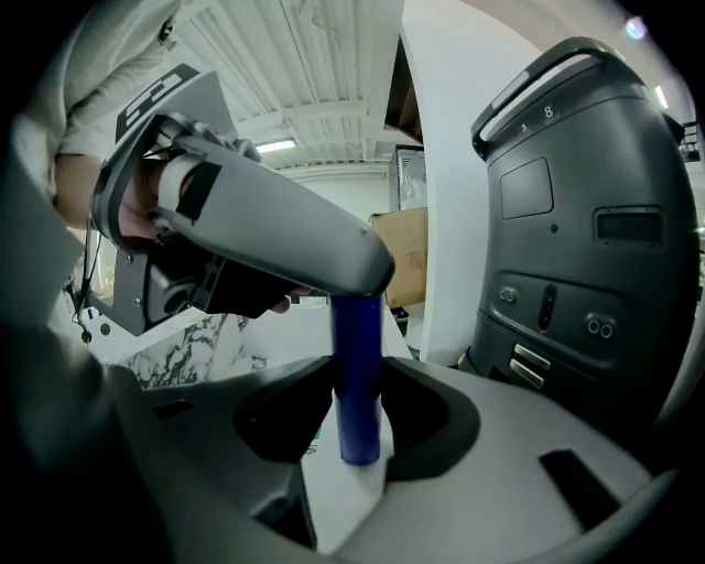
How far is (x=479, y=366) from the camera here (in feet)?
1.353

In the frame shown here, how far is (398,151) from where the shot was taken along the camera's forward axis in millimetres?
1349

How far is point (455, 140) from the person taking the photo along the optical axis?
1.715ft

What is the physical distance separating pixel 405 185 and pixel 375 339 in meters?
1.627

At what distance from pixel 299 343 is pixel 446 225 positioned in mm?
651

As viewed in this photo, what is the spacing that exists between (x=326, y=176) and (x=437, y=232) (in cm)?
321.7

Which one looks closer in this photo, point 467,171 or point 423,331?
point 467,171

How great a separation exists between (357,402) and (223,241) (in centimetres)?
11.1

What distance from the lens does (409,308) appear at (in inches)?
42.10

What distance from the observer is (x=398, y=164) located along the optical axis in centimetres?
137.5

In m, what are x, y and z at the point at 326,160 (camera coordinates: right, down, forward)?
(-0.642, -2.368, 2.951)

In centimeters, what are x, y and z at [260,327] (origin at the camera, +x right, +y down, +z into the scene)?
(-26.9, 14.1, 41.0)

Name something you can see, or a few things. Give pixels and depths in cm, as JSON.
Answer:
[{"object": "blue bottle", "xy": [358, 379], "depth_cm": 9.0}]

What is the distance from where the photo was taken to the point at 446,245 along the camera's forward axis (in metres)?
0.598

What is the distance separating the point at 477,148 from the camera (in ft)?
1.208

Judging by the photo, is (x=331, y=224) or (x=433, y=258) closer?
(x=331, y=224)

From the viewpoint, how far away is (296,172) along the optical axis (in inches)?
110.33

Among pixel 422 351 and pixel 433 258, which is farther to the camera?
pixel 422 351
